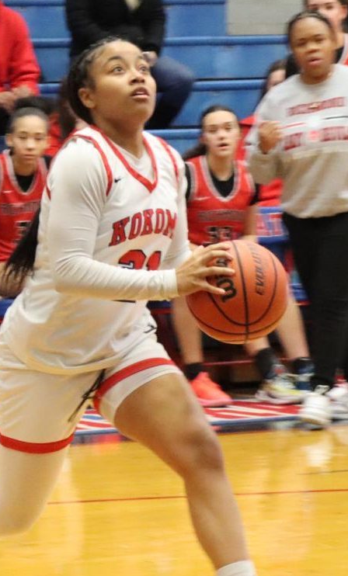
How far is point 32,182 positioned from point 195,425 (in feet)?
25.5

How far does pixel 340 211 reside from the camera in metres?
12.3

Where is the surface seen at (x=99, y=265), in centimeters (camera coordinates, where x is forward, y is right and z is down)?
(611, -17, -5)

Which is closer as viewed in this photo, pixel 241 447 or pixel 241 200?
pixel 241 447

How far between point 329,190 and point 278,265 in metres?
5.47

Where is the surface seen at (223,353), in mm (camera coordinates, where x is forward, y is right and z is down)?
(14962, 269, 357)

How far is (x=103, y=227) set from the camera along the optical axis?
6.35 meters

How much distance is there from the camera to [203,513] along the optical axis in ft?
21.0

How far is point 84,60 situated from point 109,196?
0.39m

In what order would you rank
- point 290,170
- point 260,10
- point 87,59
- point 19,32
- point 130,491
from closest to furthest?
1. point 87,59
2. point 130,491
3. point 290,170
4. point 19,32
5. point 260,10

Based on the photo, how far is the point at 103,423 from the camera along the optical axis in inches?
514

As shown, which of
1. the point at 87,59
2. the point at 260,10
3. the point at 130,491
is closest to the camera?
the point at 87,59

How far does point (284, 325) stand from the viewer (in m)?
14.2

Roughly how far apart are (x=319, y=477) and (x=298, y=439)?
5.16 ft

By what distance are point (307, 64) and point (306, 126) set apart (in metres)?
0.32

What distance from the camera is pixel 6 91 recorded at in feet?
51.9

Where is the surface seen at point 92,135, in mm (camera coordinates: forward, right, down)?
(6360, -189, -353)

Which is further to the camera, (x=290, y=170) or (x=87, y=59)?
(x=290, y=170)

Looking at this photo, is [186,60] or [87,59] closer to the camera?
[87,59]

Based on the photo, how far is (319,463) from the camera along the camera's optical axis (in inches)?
432

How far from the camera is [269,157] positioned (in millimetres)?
12373

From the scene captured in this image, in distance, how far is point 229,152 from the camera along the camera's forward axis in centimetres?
1416

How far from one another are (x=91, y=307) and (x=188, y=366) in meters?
7.43
